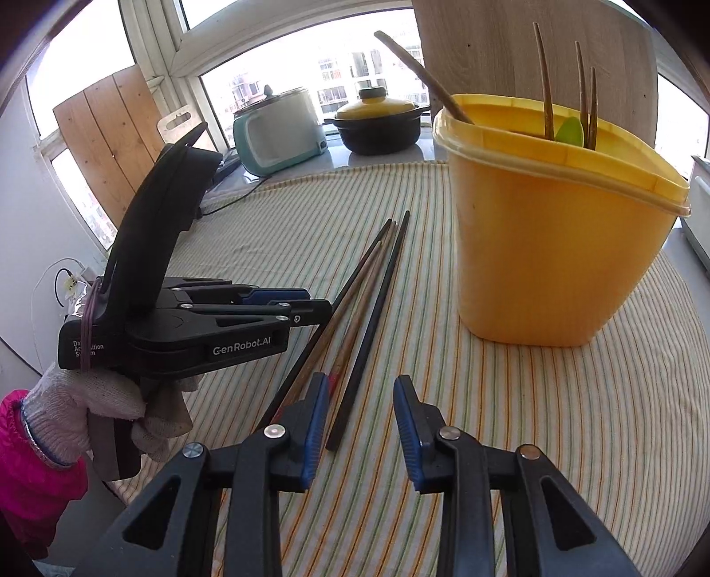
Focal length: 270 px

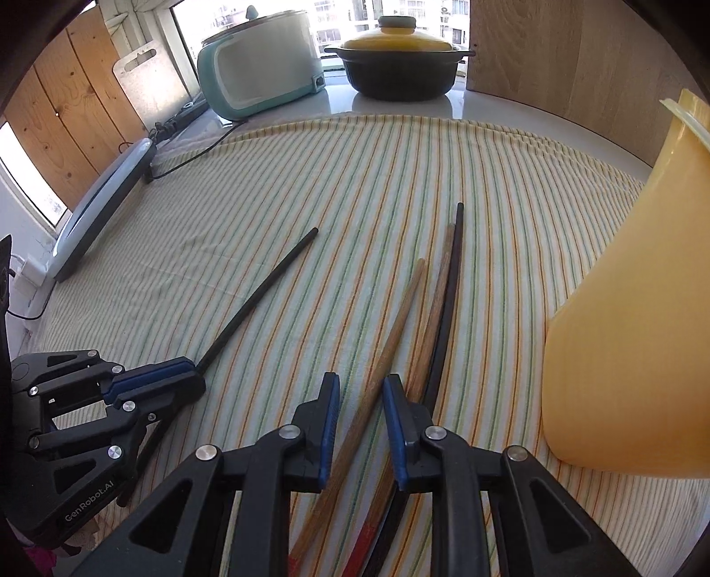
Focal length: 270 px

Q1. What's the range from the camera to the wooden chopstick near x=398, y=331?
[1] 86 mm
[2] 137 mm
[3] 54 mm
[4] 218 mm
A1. 2

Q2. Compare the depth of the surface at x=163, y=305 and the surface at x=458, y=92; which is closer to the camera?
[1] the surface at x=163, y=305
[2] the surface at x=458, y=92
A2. 1

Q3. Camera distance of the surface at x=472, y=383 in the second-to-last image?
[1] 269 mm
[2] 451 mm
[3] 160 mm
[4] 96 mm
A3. 3

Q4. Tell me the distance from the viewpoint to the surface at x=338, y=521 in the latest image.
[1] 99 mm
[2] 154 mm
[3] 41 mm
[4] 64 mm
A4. 1

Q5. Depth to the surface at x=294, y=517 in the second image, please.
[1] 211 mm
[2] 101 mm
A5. 2

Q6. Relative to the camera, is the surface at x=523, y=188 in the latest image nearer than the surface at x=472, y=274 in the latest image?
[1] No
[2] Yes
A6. 1

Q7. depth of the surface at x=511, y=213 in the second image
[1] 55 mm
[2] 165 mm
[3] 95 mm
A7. 2

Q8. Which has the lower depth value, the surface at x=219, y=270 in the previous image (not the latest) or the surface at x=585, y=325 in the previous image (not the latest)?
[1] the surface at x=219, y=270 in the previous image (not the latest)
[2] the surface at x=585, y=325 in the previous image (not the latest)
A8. 2

